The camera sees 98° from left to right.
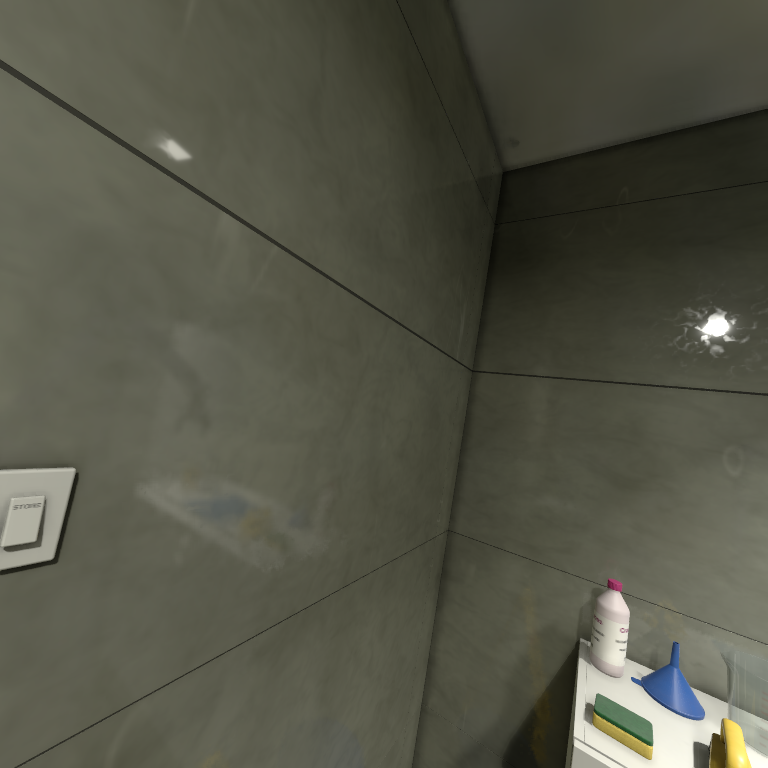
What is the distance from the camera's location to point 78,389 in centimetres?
32.0

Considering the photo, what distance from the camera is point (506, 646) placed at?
1071mm

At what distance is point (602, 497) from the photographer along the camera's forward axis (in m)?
1.00

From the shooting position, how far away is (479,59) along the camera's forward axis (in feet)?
3.14

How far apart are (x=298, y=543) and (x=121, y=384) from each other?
390 millimetres

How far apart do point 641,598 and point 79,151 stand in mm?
1417

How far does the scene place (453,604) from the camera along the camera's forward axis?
3.863ft

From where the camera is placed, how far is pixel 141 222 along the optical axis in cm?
34.9

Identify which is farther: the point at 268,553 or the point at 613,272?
the point at 613,272

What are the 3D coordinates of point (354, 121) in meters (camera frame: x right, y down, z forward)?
(-0.053, -0.474, 0.602)

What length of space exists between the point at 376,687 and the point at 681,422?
1107 millimetres

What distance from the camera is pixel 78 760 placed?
0.35 meters

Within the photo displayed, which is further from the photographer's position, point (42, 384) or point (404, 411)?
point (404, 411)

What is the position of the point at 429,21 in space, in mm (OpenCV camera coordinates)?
(106, -847, 779)

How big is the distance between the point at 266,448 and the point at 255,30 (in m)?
0.56

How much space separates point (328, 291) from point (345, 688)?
34.47 inches

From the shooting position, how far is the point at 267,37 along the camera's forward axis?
1.463 feet

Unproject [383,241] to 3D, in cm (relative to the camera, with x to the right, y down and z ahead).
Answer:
(-0.1, -30.5, 71.2)

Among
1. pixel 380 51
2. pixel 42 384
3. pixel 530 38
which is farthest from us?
pixel 530 38

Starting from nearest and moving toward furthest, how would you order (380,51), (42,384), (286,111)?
(42,384) → (286,111) → (380,51)

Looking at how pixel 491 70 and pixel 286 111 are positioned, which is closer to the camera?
pixel 286 111

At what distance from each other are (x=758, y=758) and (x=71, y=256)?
1.39 m

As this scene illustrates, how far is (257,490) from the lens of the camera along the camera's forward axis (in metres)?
0.51
